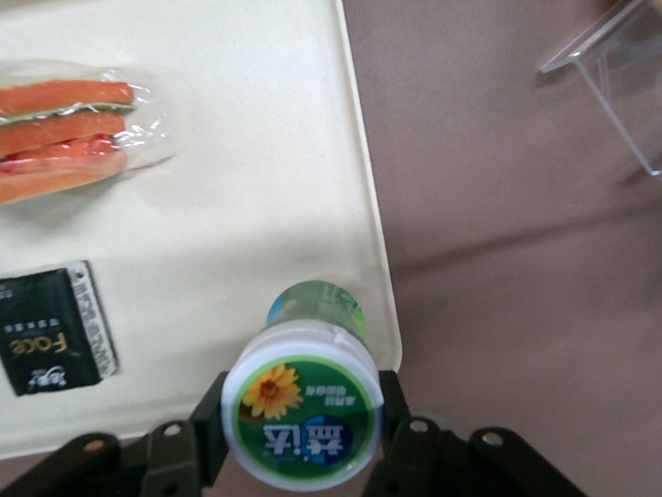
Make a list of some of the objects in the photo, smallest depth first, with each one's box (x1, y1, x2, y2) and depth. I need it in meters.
1. clear acrylic holder: [541, 0, 662, 176]; 0.216 m
2. black packet: [0, 261, 118, 396]; 0.231 m
3. white tray: [0, 0, 401, 458]; 0.234 m

